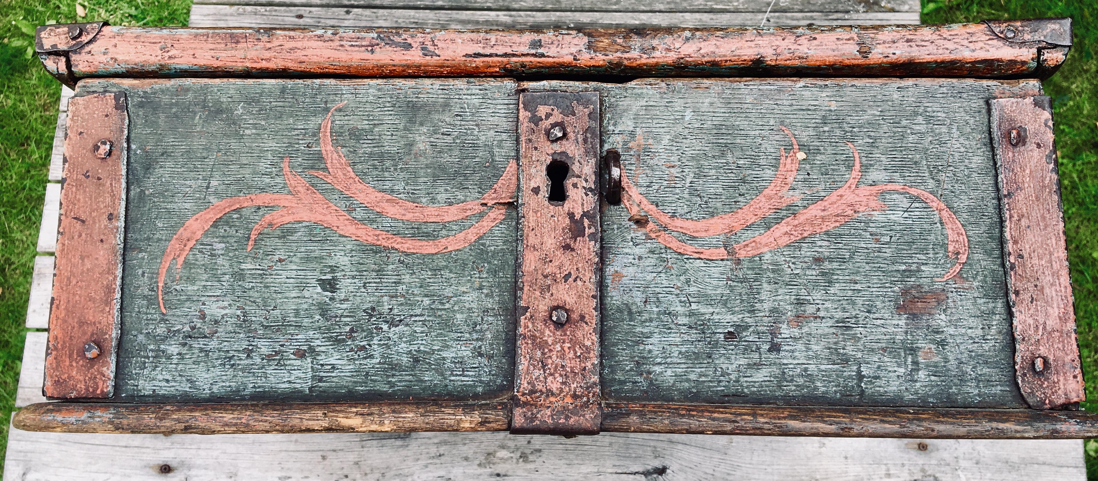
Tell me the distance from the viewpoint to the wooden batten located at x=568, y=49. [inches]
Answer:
Looks like 20.3 inches.
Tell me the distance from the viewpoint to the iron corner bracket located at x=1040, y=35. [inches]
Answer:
Looks like 20.1 inches.
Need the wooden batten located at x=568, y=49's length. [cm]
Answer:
That's around 71.2 centimeters.
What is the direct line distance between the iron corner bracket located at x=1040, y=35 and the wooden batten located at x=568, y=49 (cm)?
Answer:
Roughly 32.5 centimeters.
